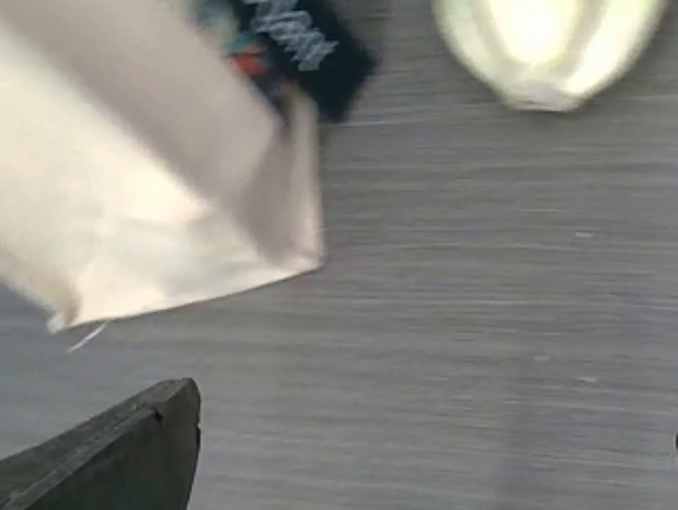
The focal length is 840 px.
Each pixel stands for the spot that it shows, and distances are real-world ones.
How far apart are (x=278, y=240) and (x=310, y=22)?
0.313 feet

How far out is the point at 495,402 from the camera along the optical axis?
1.133 feet

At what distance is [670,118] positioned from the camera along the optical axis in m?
0.354

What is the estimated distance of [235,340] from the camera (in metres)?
0.408

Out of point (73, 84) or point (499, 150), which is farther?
point (499, 150)

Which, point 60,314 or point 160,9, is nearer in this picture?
point 160,9

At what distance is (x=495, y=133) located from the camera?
386 mm

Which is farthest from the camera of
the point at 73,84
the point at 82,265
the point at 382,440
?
the point at 82,265

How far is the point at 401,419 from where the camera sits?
360mm

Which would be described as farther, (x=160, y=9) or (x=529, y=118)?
(x=529, y=118)

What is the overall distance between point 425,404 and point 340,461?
0.150 feet

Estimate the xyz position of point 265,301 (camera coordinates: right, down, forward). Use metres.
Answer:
(-0.034, 0.023, 0.407)

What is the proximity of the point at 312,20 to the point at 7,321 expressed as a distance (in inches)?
9.28

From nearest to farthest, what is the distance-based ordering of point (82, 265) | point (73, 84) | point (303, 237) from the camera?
point (73, 84), point (303, 237), point (82, 265)

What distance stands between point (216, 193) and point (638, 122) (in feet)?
0.604

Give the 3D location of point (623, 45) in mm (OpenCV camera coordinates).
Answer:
(113, -83, 326)

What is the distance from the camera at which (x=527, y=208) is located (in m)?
0.368

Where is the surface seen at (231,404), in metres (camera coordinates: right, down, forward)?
(-0.049, 0.070, 0.397)

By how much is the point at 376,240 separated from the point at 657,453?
15.9 centimetres

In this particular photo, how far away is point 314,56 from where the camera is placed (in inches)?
14.94

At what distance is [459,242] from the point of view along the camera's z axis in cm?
37.6

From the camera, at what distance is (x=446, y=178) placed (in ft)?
1.277

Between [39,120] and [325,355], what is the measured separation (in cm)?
15.3
